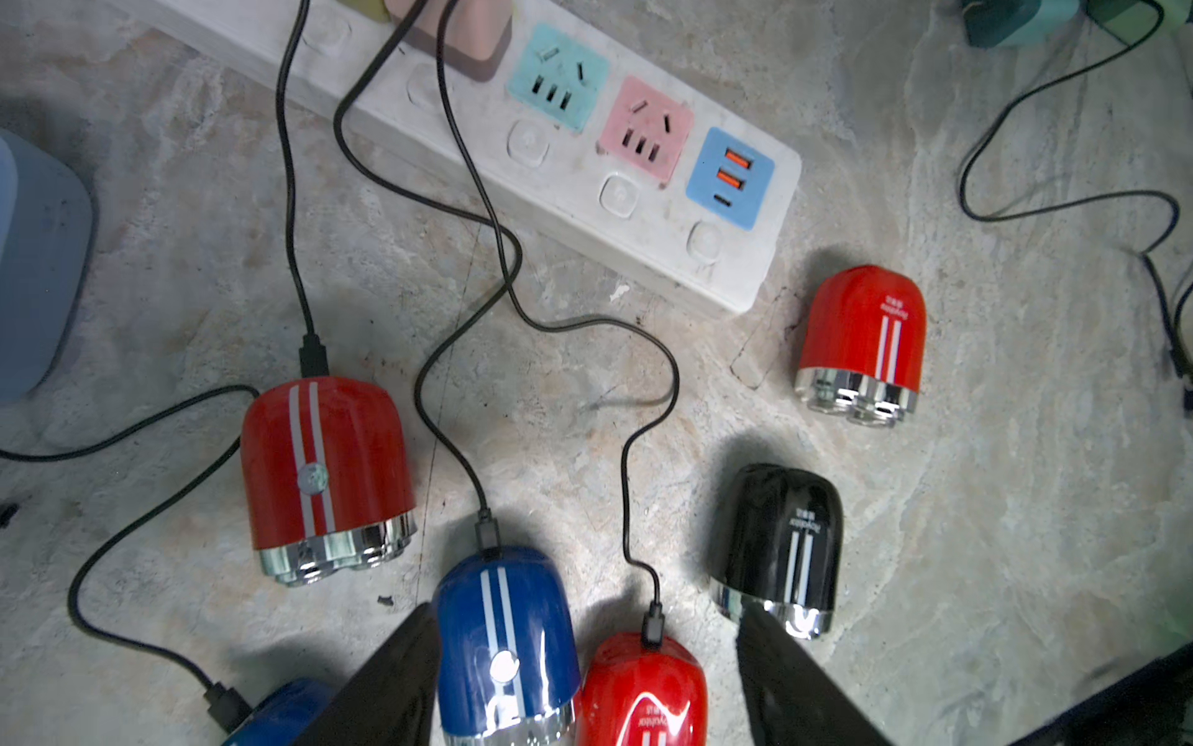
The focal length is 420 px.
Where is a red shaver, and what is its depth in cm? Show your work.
Pixel: (867, 319)
Endpoints: (850, 420), (880, 267)
Span in the image = √((880 − 850)² + (420 − 267)²) = 156 px
Real span ≈ 7.0 cm
Depth = focal length × real span ÷ span in the image = 420 × 7.0 ÷ 156 = 18.8 cm
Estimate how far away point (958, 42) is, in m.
0.247
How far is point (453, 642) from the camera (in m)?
0.156
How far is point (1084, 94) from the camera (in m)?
0.261
